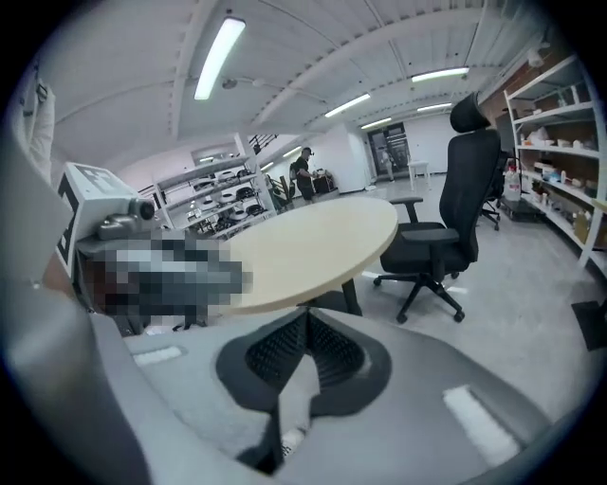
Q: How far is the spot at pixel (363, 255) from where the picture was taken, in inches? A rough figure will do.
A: 11 in
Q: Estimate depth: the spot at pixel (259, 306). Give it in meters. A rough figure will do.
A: 0.25 m
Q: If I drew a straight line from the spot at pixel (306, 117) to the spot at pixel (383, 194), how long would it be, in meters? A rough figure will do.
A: 3.16 m
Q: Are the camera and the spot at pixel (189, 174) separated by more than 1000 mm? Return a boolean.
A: true
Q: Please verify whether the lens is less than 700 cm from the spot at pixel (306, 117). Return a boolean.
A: true
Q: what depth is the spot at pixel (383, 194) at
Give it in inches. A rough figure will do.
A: 133 in
